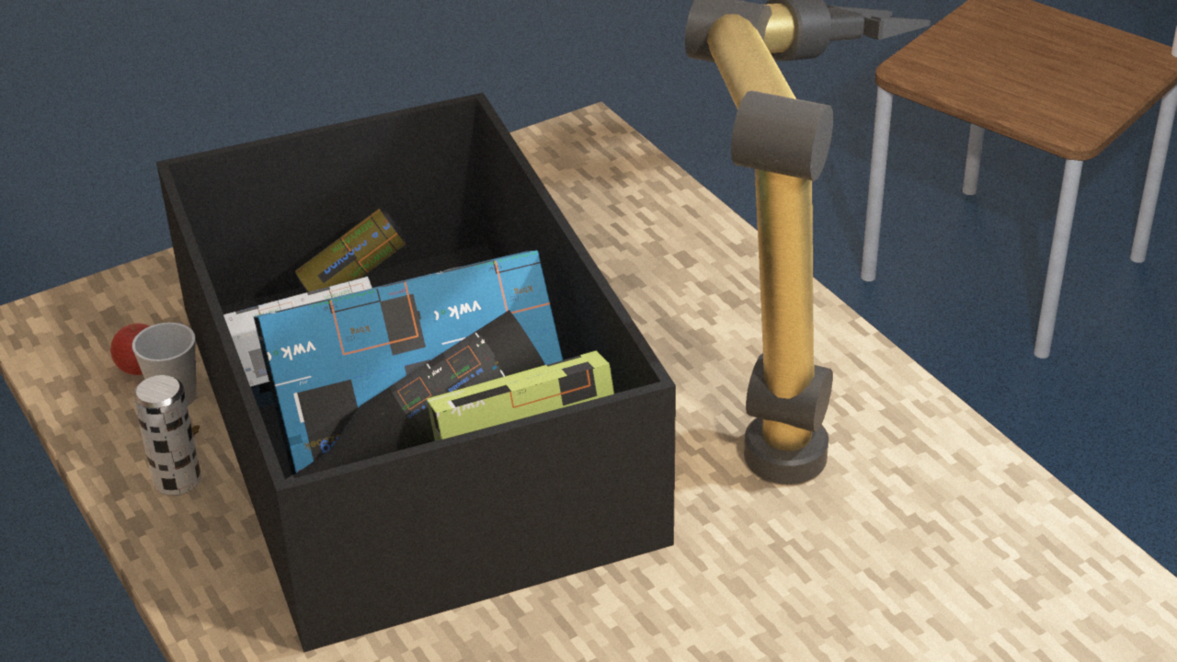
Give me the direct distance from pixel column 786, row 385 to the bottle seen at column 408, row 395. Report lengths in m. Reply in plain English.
About 0.40 m.
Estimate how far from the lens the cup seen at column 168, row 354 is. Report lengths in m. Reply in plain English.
Around 2.15 m.
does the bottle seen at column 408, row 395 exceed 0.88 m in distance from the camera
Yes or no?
Yes.
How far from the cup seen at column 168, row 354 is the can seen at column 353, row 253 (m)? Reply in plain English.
Estimated: 0.24 m.
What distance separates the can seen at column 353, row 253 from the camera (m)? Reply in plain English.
Looks like 2.18 m.
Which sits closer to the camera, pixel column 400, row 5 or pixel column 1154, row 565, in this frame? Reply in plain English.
Pixel column 1154, row 565.
